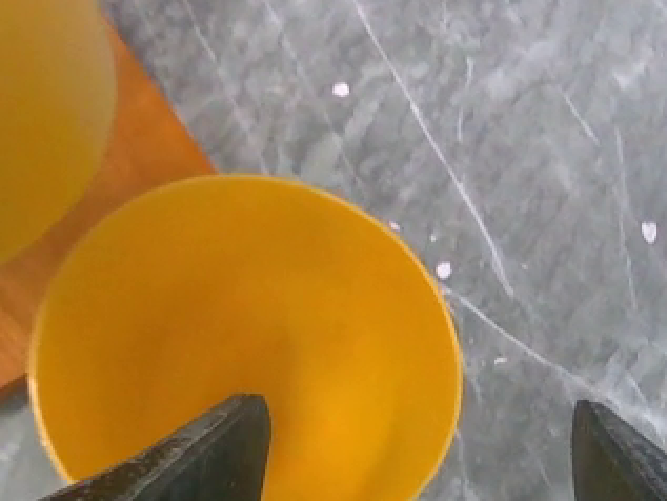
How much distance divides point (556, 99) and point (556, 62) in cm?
2.1

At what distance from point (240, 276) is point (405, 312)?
0.139 feet

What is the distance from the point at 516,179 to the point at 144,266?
23.2 centimetres

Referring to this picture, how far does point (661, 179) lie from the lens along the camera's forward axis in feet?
1.284

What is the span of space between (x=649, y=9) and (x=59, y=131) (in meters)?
0.369

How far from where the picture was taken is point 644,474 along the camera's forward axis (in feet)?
0.346

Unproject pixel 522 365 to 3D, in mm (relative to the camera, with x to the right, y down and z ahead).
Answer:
(82, 50, 349)

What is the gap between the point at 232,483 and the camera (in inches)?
5.14

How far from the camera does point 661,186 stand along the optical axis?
0.390 m

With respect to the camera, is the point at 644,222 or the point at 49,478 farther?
the point at 644,222

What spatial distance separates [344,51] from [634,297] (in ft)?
0.576

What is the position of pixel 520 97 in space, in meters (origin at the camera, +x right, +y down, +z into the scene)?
(0.090, -0.073, 0.395)

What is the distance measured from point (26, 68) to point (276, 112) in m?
0.248

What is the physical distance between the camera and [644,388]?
1.159 ft

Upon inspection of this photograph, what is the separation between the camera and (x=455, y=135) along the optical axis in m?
0.382

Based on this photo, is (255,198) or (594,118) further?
(594,118)

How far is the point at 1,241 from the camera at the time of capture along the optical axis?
14.7 centimetres

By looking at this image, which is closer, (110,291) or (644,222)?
(110,291)

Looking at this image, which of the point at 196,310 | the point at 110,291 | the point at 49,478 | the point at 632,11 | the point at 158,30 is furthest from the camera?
the point at 632,11

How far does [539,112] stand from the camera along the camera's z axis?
39.3 cm

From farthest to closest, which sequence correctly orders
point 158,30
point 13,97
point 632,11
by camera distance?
point 632,11
point 158,30
point 13,97

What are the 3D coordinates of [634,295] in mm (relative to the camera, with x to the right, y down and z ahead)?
(140, 21, 368)

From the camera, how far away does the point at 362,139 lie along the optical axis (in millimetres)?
374
